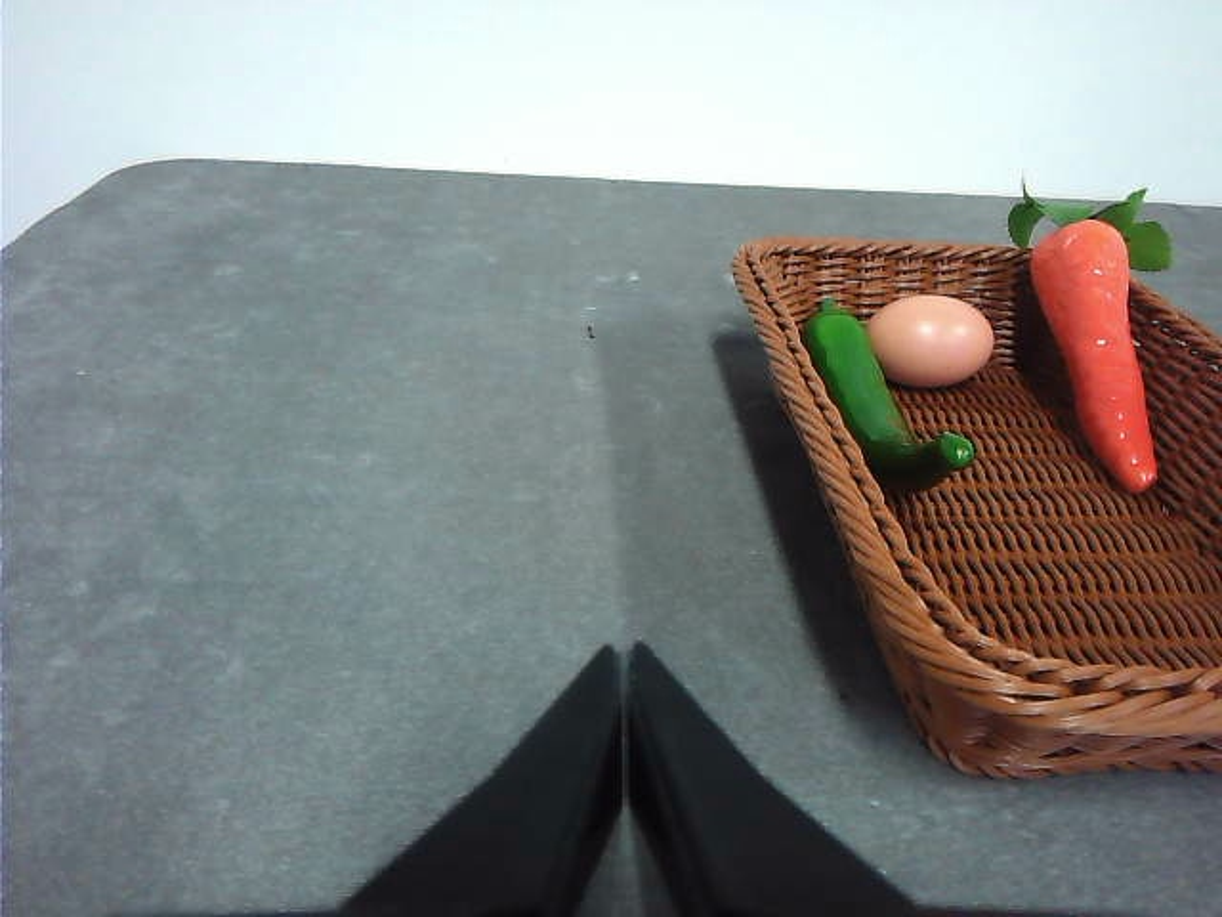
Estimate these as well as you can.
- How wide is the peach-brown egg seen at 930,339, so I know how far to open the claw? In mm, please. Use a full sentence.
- The width of the peach-brown egg seen at 930,339 is 56mm.
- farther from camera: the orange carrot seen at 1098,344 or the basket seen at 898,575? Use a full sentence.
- Looking at the orange carrot seen at 1098,344 and the basket seen at 898,575, the one further back is the orange carrot.
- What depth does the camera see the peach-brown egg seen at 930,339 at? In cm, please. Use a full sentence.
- The estimated depth of the peach-brown egg seen at 930,339 from the camera is 40.2cm.
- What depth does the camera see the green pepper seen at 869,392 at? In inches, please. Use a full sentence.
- Along the camera's viewing axis, the green pepper seen at 869,392 is 14.3in out.
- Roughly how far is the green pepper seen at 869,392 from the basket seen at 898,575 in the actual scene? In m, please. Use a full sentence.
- In the real scene, the green pepper seen at 869,392 and the basket seen at 898,575 are separated by 0.149m, point to point.
